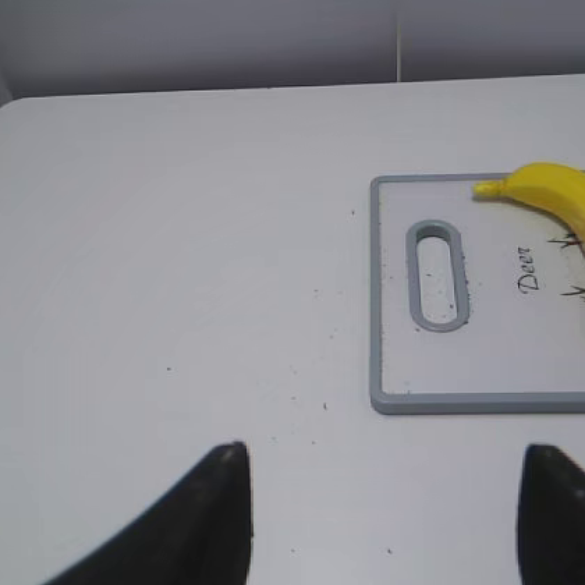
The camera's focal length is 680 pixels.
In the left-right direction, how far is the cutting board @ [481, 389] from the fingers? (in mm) 65 to the right
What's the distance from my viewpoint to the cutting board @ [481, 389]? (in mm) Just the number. 419
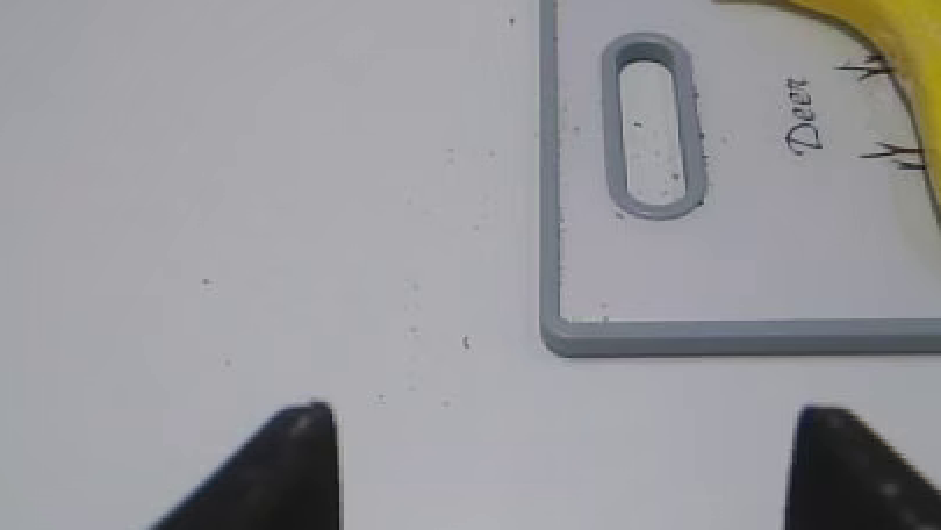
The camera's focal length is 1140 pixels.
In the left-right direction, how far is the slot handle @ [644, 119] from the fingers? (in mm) 42 to the right
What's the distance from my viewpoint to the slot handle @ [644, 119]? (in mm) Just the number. 490
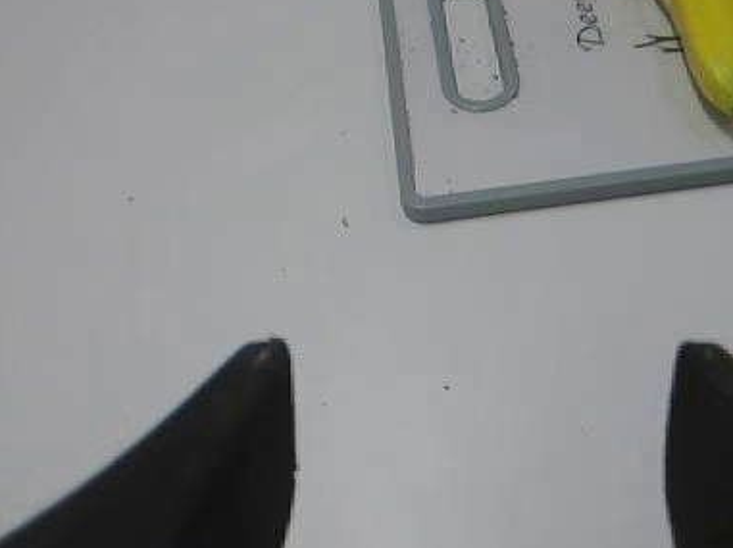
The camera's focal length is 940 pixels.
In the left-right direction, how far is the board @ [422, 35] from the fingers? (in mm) 25 to the left
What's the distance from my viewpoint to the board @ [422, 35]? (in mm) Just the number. 516
